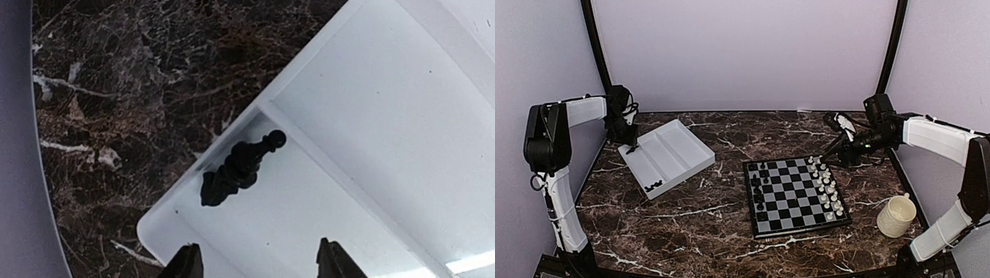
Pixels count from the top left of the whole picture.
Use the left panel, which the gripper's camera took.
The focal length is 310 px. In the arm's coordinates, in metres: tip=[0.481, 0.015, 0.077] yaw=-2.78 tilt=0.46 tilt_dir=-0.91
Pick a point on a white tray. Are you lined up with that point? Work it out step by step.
White tray: pixel (443, 102)
Where the gripper would land: (276, 203)
Offset right in the image ≈ 0.084 m
Offset up in the image ≈ 0.049 m
Image right, in the arm's axes = (cos(yaw), sin(yaw)) = (cos(-2.78), sin(-2.78)) = (-0.935, -0.354)
Image up, in the arm's axes = (-sin(yaw), cos(yaw)) = (0.354, -0.935)
Move = offset right · image right + offset up · image up = 0.084 · (-0.935, -0.354) + 0.049 · (0.354, -0.935) = (-0.061, -0.076) m
Goal = tip + move = (0.481, 0.015) + (-0.061, -0.076) = (0.420, -0.061) m
Length of the move = √((-0.061)² + (-0.076)²) = 0.097 m
Lined up (within 0.02 m)? 0.097 ≥ 0.02, so no
